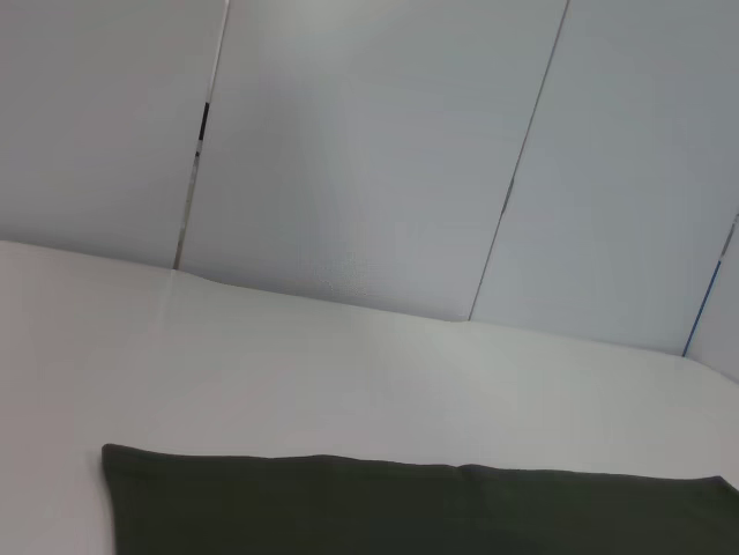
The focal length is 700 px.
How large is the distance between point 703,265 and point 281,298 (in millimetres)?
653

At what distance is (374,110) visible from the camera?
33.23 inches

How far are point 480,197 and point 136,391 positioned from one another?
543 millimetres

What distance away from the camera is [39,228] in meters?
0.782

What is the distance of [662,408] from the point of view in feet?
2.675

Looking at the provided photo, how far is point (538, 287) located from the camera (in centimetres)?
98.3

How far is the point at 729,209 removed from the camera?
3.443ft

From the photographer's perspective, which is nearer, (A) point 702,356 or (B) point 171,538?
(B) point 171,538

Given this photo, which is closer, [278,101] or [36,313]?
[36,313]

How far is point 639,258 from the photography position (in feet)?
3.359

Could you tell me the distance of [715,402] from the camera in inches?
35.40

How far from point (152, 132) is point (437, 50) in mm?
345

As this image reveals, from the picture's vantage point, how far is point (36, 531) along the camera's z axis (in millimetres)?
355

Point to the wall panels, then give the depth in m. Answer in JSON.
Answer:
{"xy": [370, 152], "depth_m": 0.858}

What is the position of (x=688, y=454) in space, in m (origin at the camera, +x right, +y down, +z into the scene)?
(0.321, 0.169, 0.697)

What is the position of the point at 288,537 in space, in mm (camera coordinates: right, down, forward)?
(-41, 144, 399)

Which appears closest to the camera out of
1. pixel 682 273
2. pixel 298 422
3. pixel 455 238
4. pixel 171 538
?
pixel 171 538

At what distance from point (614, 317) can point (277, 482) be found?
2.399 feet
